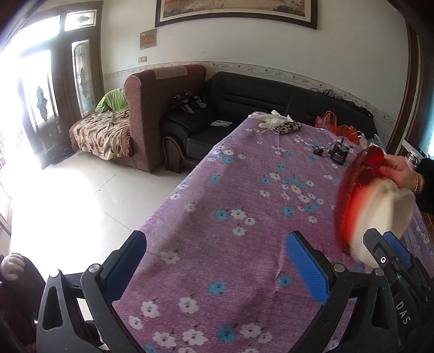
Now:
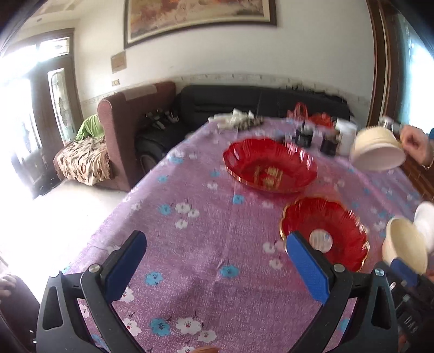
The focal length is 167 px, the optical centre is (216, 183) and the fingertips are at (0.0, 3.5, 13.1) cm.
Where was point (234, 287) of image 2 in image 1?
[289, 295]
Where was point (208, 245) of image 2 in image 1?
[266, 255]
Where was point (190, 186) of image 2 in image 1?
[243, 191]
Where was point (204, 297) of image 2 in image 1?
[265, 304]
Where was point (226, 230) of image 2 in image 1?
[280, 241]
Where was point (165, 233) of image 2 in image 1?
[223, 240]
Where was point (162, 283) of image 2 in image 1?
[227, 292]
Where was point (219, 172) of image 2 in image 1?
[269, 179]
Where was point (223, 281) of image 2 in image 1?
[281, 290]
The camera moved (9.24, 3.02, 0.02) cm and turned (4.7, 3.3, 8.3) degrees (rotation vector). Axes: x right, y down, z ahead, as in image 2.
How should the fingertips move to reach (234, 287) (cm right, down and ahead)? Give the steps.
Same point in image 1: (289, 295)
Lens distortion: too large to triangulate
Depth ≈ 17.3 cm
Right of the camera ≈ 2.1 cm
Down from the camera ≈ 12.6 cm
Offset = (right, down, depth) − fingertips = (2.1, 12.6, 17.3) − (0.0, 3.5, 13.1) = (2.1, 9.1, 4.2) cm
Between the fingers? no
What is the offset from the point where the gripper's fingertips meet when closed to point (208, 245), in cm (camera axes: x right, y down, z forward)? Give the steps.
Same point in image 1: (266, 255)
Lens distortion: too large to triangulate
Depth ≈ 22.6 cm
Right of the camera ≈ -1.2 cm
Down from the camera ≈ 8.9 cm
Offset = (right, down, depth) − fingertips = (-1.2, 8.9, 22.6) − (0.0, 3.5, 13.1) = (-1.2, 5.4, 9.5) cm
Between the fingers? no
